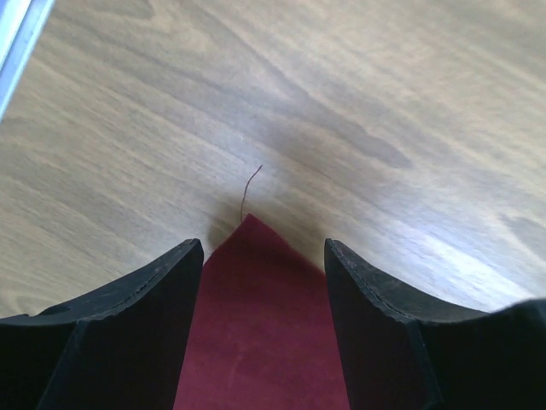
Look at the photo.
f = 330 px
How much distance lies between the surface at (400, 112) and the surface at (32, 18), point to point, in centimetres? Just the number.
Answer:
17.3
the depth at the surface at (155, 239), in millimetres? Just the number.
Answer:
166
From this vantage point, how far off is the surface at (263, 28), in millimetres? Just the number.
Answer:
146
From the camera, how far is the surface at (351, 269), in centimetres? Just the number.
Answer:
10.5
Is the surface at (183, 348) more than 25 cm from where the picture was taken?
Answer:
No
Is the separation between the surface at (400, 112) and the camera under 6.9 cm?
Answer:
No
